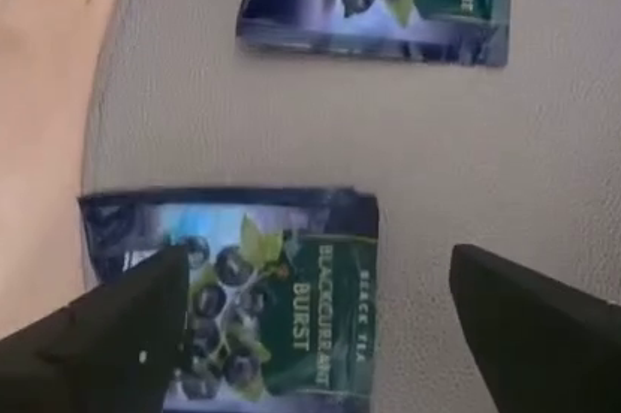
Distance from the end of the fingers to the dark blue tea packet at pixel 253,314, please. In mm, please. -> 26
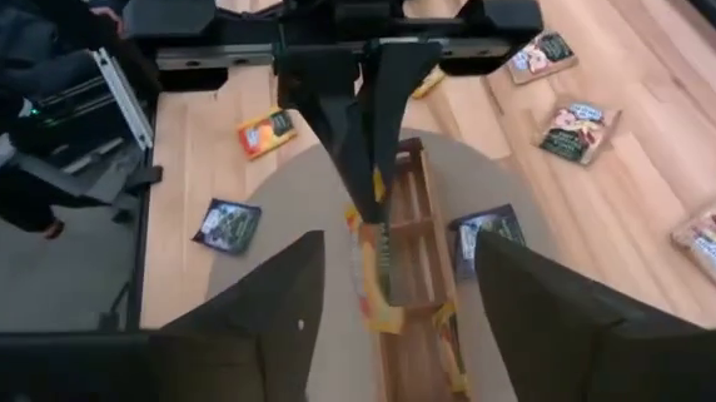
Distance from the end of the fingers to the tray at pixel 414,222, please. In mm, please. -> 278
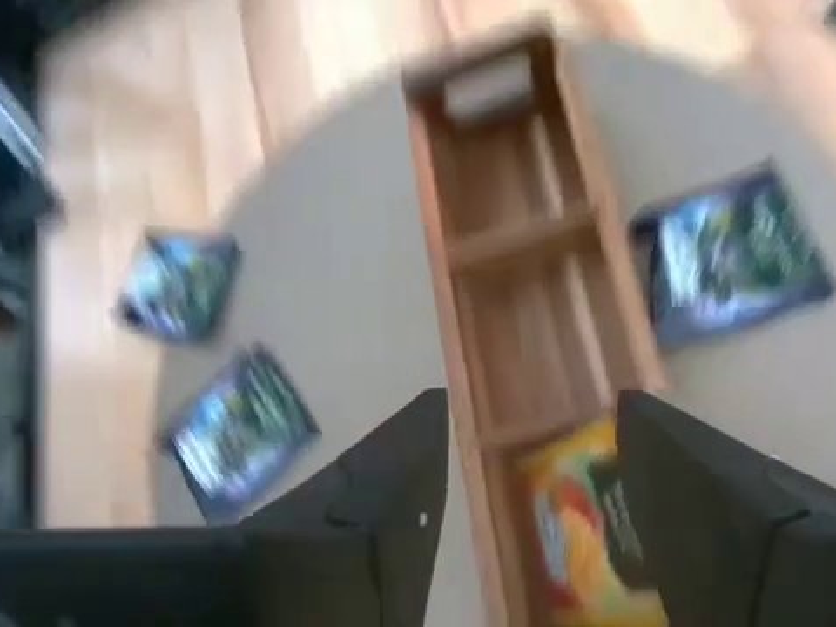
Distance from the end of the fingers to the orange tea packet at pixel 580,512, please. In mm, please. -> 106
